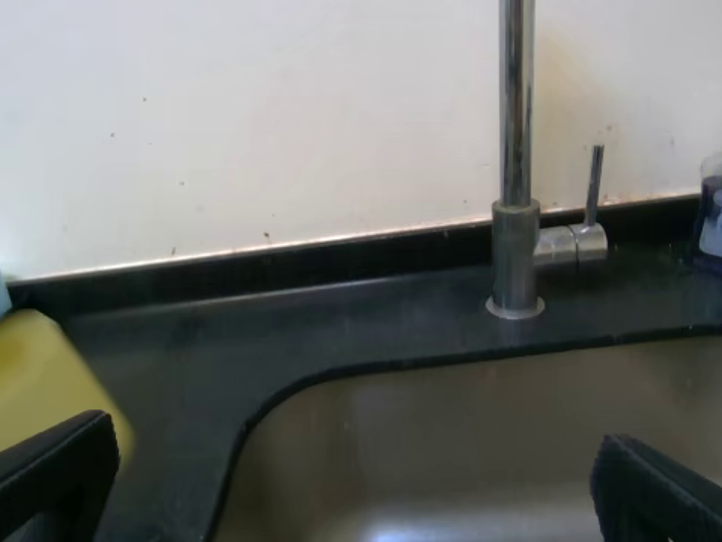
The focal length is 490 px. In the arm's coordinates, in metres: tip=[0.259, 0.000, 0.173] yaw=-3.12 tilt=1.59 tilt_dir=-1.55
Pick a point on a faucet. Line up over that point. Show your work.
Faucet: pixel (531, 247)
Going straight down, the gripper lands: below the picture
Error right in the picture ≈ 0.118 m
Error up in the picture ≈ 0.294 m
Picture right, in the arm's axes = (cos(yaw), sin(yaw)) = (cos(-3.12), sin(-3.12)) = (-1.000, -0.022)
Picture up, in the arm's axes = (-sin(yaw), cos(yaw)) = (0.022, -1.000)
Move = error right × picture right + error up × picture up = 0.118 × (-1.000, -0.022) + 0.294 × (0.022, -1.000) = (-0.112, -0.297) m
Target = tip + move = (0.259, 0.000) + (-0.112, -0.297) = (0.147, -0.297) m
Length of the move = √((-0.112)² + (-0.297)²) = 0.317 m
Lined up to begin with (within 0.02 m)? 0.317 ≥ 0.02, so no
